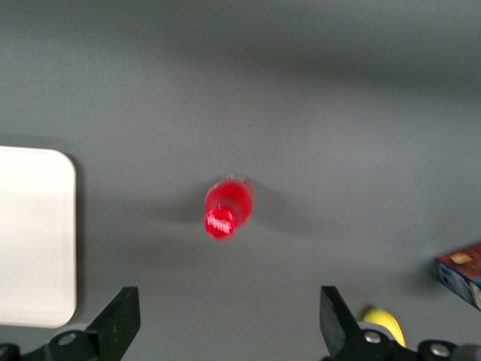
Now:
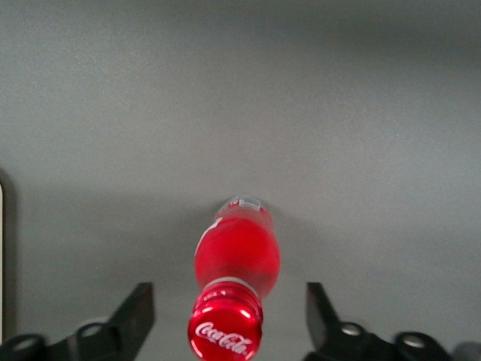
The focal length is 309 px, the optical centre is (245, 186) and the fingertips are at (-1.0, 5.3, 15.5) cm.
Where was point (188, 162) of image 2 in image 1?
[197, 151]
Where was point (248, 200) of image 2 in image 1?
[236, 175]
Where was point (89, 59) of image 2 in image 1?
[130, 83]
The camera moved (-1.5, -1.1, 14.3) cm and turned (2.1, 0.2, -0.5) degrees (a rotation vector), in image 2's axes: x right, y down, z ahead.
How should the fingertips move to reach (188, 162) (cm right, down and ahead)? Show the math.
Same point in image 1: (197, 151)
Lens distortion: small
Without the rotation = (197, 151) rotated by (-2.1, -0.2, 0.5) degrees = (196, 162)
Disparity in x = 196 - 188 = 8 px, too small to triangulate
Depth by eye ~ 27.3 cm
Right of the camera = (x - centre x) * depth / focal length = (188 - 245) * 27.3 / 309 = -5.0 cm
Down from the camera = (y - centre y) * depth / focal length = (162 - 186) * 27.3 / 309 = -2.1 cm
From the fingertips = (right, down, depth) - fingertips = (-5.0, -2.1, 27.3) - (-1.0, 5.3, 15.5) = (-4.0, -7.4, 11.8) cm
If I closed now, would that point be between the fingertips? no
